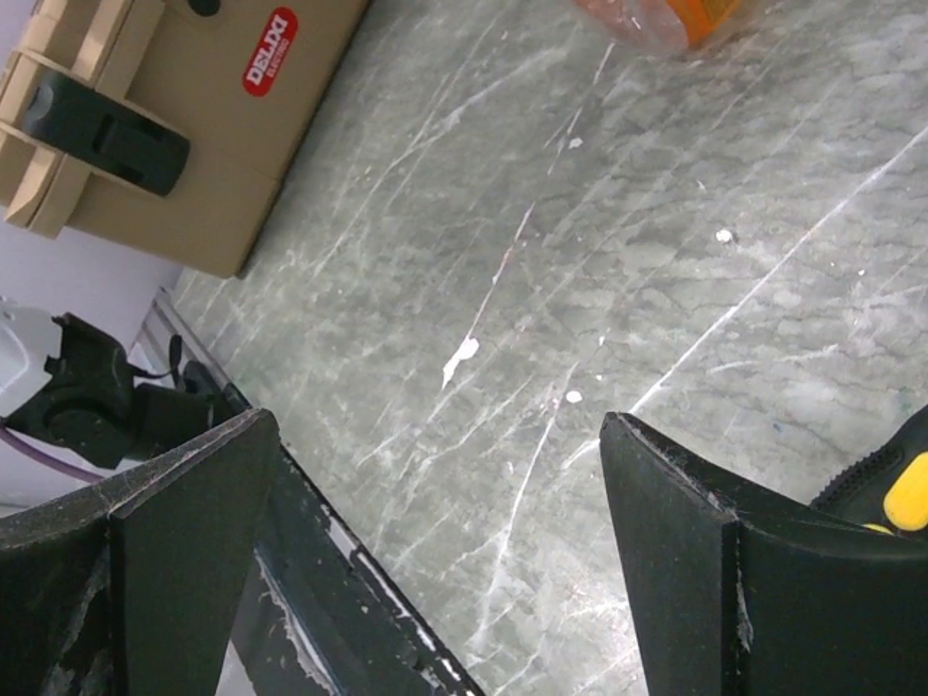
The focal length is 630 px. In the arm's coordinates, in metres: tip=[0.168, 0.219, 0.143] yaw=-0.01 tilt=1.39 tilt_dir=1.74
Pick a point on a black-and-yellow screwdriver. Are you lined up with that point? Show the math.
Black-and-yellow screwdriver: pixel (898, 493)
Where the gripper would land, going straight down: (699, 506)
Error right in the image: about 0.068 m
Error up in the image: about -0.010 m, ignoring height (the point only appears above the landing spot because of the viewpoint)
Image right, in the arm's axes = (cos(yaw), sin(yaw)) = (cos(-0.01), sin(-0.01)) = (1.000, -0.010)
Image up, in the arm's axes = (-sin(yaw), cos(yaw)) = (0.010, 1.000)
Move = error right * image right + error up * image up = 0.068 * (1.000, -0.010) + (-0.010) * (0.010, 1.000) = (0.068, -0.011) m
Goal = tip + move = (0.168, 0.219) + (0.068, -0.011) = (0.236, 0.208) m
Distance to move = sqrt(0.068^2 + (-0.011)^2) = 0.069 m
Lined up (within 0.02 m)? 0.069 >= 0.02, so no
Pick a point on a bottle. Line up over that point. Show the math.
Bottle: pixel (672, 35)
Where the gripper would land, going straight down: (699, 506)
Error right in the image: about 0.031 m, ignoring height (the point only appears left of the landing spot because of the viewpoint)
Error up in the image: about 0.214 m
Image right, in the arm's axes = (cos(yaw), sin(yaw)) = (cos(-0.01), sin(-0.01)) = (1.000, -0.010)
Image up, in the arm's axes = (-sin(yaw), cos(yaw)) = (0.010, 1.000)
Move = error right * image right + error up * image up = 0.031 * (1.000, -0.010) + 0.214 * (0.010, 1.000) = (0.033, 0.214) m
Goal = tip + move = (0.168, 0.219) + (0.033, 0.214) = (0.201, 0.433) m
Distance to move = sqrt(0.033^2 + 0.214^2) = 0.217 m
Already lined up (within 0.02 m)? 0.217 >= 0.02, so no
